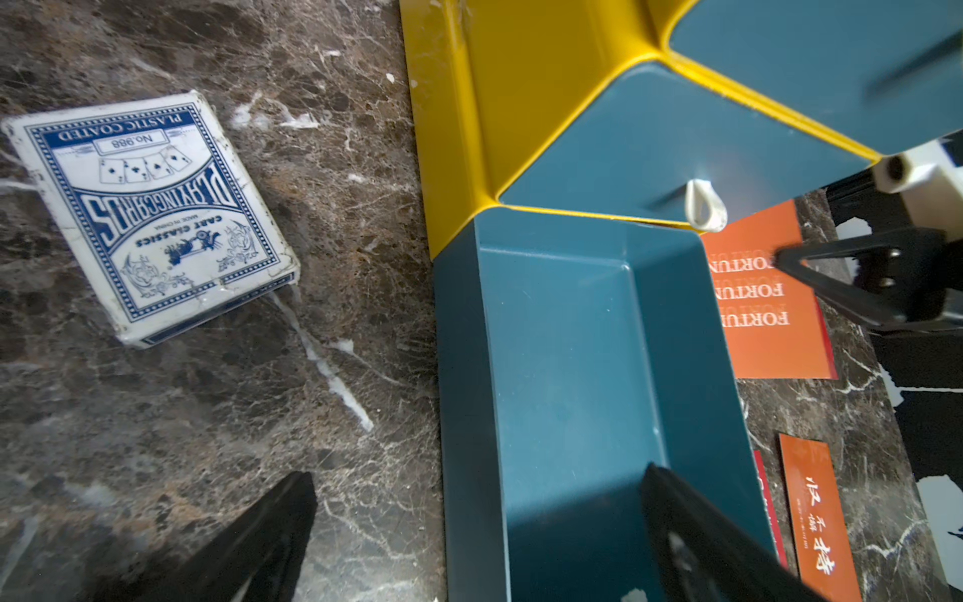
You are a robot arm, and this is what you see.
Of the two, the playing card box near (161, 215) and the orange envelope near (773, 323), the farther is the orange envelope.
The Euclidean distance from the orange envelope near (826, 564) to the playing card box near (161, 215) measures 0.557 m.
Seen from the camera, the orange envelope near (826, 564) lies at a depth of 0.313 m.
